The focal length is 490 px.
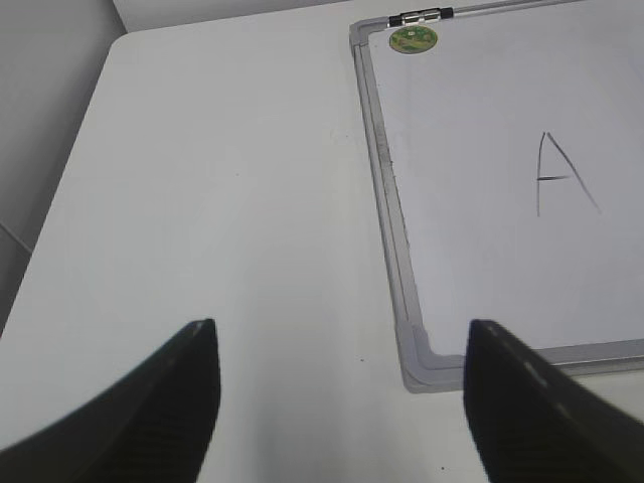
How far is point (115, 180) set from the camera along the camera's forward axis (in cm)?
50.4

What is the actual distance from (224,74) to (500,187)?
1.140 feet

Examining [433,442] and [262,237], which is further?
[262,237]

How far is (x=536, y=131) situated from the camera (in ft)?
1.521

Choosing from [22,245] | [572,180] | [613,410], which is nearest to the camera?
[613,410]

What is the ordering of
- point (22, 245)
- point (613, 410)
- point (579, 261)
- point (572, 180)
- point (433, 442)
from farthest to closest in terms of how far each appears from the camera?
point (22, 245), point (572, 180), point (579, 261), point (433, 442), point (613, 410)

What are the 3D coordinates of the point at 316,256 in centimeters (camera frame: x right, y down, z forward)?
(-0.5, 2.6, 41.6)

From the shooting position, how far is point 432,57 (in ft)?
1.810

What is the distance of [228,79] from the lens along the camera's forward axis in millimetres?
585

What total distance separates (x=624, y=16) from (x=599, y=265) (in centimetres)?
34.2

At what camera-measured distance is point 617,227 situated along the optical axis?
390 mm

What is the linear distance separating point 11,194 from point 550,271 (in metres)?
0.516

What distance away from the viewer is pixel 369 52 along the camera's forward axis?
57.1 cm

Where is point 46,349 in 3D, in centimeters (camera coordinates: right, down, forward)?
(-21.7, 9.8, 39.5)

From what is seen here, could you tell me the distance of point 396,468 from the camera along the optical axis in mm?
311

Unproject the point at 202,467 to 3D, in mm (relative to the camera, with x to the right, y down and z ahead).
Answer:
(-78, 158, 326)

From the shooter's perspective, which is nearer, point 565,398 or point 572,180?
point 565,398

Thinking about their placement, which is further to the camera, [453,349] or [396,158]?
[396,158]

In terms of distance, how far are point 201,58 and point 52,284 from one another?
32.9 centimetres

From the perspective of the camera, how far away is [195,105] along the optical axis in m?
0.564

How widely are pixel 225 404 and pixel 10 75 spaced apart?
1.358 ft

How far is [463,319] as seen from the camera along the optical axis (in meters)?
0.361

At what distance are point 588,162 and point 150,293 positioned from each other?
391 millimetres
